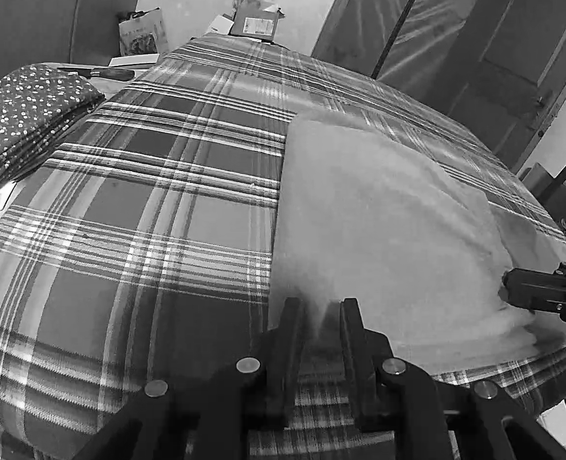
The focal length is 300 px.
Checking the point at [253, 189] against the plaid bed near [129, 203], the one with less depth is the plaid bed near [129, 203].
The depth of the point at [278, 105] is 32.9 cm.
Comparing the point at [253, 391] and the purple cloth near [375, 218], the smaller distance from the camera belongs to the point at [253, 391].
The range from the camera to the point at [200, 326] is 12.4 cm.
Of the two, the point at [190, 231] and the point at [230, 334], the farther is the point at [190, 231].
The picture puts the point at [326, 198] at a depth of 17.4 cm.
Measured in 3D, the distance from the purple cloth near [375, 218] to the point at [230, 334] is 10.6 cm.
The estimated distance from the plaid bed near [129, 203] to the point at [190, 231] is 4.3 cm.
